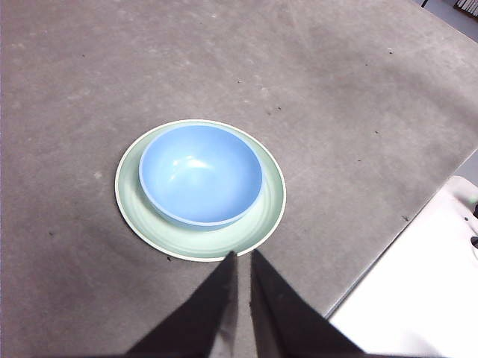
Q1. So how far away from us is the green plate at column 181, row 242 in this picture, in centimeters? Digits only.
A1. 37.8

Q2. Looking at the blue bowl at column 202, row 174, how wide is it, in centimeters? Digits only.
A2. 14.0

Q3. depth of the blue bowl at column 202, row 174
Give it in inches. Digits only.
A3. 17.2

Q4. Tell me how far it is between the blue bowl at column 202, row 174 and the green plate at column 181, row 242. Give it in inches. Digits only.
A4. 3.9

